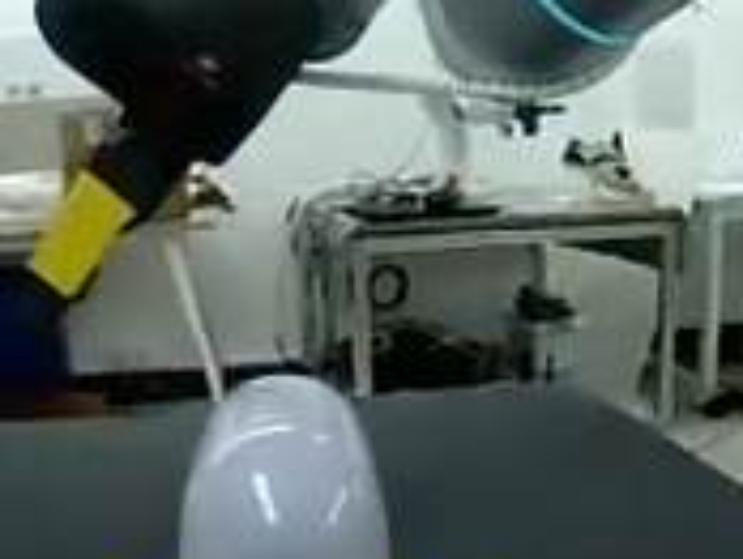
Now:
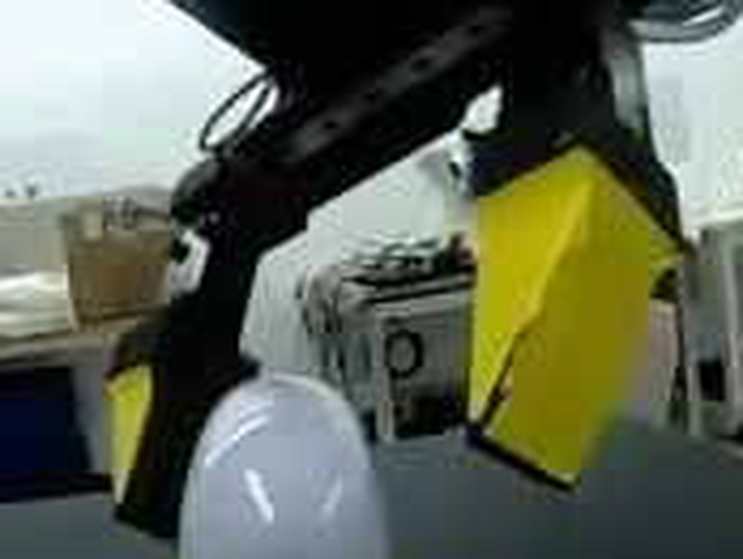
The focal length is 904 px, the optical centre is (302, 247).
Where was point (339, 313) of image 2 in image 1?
[327, 241]
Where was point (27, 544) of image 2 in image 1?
[13, 472]
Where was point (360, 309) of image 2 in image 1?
[349, 240]
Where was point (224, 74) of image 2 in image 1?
out of view
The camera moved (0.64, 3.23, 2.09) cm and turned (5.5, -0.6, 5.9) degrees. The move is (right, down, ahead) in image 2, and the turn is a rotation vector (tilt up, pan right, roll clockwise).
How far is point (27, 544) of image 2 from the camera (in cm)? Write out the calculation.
Match in image 1: (13, 472)
Lens distortion: too large to triangulate
Estimated depth ≈ 57.1 cm
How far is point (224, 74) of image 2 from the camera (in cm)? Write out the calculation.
Match in image 1: out of view, so can't triangulate
Estimated depth ≈ 313.7 cm
